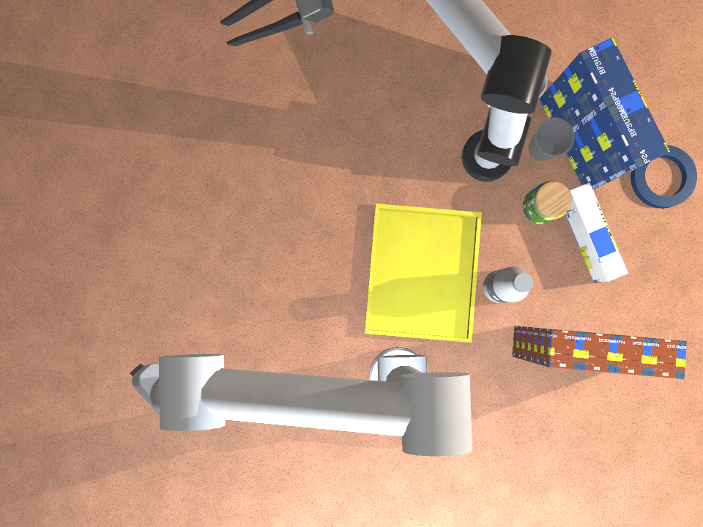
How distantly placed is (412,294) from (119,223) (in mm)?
557

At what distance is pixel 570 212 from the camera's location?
1585 millimetres

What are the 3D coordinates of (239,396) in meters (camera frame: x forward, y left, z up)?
(1.060, 0.135, -0.161)

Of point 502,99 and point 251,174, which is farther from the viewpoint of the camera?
point 251,174

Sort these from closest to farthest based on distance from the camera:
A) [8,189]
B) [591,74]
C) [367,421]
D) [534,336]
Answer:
[367,421] → [591,74] → [534,336] → [8,189]

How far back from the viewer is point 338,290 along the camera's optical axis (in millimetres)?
1613

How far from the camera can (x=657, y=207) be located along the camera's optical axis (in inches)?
63.49

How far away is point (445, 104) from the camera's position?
1631 mm

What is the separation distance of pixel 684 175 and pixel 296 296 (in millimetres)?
746

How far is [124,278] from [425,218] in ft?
1.852

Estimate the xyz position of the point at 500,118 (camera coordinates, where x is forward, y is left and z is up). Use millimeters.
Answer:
(1231, -209, 203)

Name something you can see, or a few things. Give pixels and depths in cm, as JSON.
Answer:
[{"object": "box", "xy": [604, 116], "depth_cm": 135.9}]

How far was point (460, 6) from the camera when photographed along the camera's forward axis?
1110mm

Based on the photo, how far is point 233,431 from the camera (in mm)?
1600

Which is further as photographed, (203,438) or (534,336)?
(203,438)

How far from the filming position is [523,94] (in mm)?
1069

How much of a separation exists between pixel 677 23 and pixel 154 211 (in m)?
1.036

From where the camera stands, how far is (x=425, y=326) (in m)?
1.606
